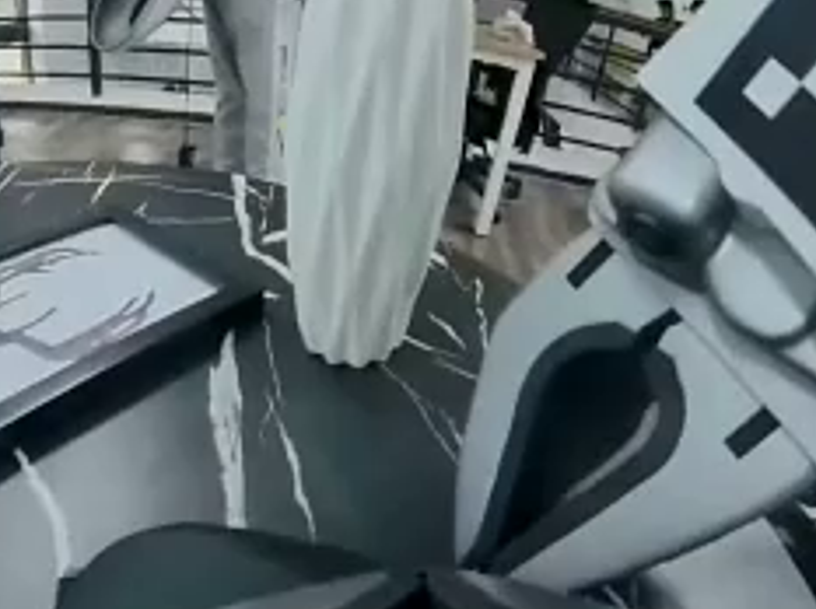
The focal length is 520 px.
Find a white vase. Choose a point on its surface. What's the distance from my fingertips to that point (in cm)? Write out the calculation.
Where the fingertips would meet: pixel (444, 560), depth ≈ 11.0 cm
White vase: pixel (379, 78), depth ≈ 17.5 cm
Ahead = object depth - fingertip depth = 17.5 - 11.0 = 6.5 cm
Right of the fingertips ≈ -1.8 cm
Down from the fingertips ≈ -13.8 cm
Straight-line distance = √(ahead² + right² + down²) = √(6.5² + (-1.8)² + (-13.8)²) = 15.4 cm
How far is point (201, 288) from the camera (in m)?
0.280
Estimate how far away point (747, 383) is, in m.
0.110
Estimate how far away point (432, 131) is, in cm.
19.2
